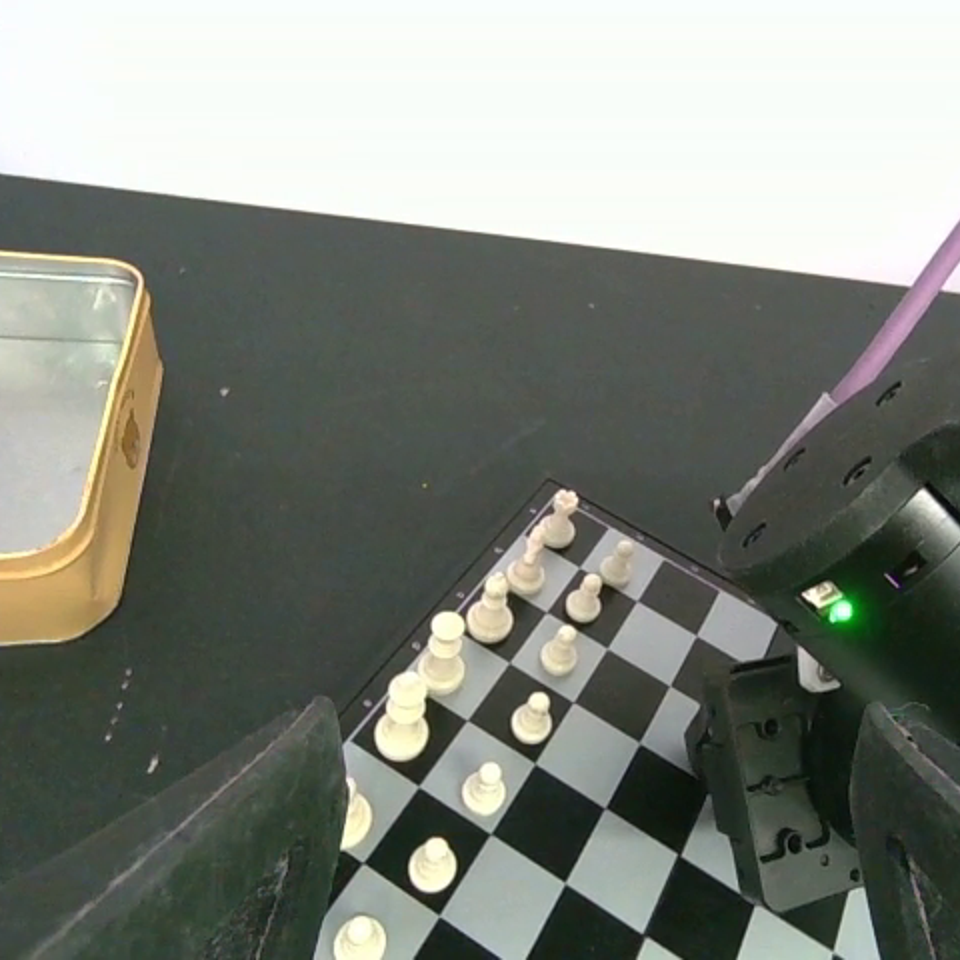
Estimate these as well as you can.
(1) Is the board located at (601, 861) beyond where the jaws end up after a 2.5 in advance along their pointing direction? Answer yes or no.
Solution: Yes.
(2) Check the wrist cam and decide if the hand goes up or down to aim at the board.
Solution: Down.
